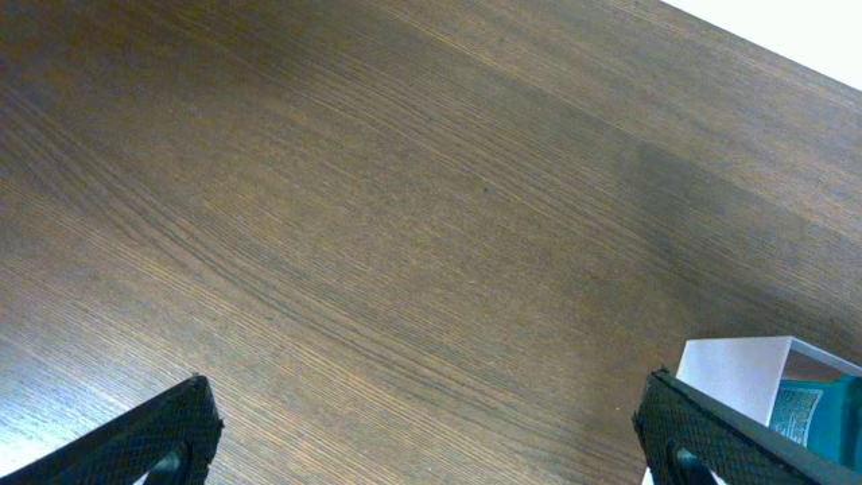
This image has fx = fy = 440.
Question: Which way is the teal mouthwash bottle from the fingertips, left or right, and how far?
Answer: That's 199mm to the right.

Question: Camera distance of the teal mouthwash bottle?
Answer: The teal mouthwash bottle sits about 223mm away.

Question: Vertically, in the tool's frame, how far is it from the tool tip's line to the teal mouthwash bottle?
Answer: Around 101mm down, I think.

